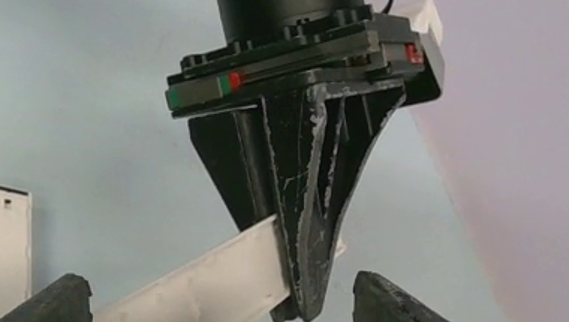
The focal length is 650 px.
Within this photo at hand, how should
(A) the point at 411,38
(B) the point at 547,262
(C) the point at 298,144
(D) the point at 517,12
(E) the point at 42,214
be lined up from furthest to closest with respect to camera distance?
(D) the point at 517,12 > (B) the point at 547,262 > (E) the point at 42,214 > (A) the point at 411,38 > (C) the point at 298,144

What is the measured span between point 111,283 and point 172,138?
0.493 ft

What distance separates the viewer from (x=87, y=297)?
140 mm

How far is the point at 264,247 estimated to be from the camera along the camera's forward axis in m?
0.216

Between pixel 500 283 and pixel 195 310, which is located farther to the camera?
pixel 500 283

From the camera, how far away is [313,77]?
212 mm

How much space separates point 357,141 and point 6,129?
0.851ft

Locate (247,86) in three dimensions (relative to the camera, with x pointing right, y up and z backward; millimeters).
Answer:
(-13, 25, -222)

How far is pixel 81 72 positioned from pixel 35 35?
4.3cm

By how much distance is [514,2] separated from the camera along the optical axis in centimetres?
81.8

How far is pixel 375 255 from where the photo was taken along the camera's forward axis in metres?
0.634

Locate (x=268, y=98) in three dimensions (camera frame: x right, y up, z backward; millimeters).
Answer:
(-6, 21, -218)

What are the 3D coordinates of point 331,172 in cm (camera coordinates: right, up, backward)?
(1.7, -0.5, -24.4)

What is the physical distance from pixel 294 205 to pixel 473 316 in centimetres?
54.8

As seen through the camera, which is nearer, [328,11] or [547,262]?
[328,11]

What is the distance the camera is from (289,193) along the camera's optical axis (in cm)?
21.9

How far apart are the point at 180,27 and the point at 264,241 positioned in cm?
42.7

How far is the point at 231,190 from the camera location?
0.757 feet

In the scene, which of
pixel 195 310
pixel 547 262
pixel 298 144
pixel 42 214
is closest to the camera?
pixel 195 310

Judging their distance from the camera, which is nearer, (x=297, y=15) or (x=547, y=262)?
(x=297, y=15)

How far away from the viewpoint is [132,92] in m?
0.514

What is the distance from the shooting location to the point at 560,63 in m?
0.773
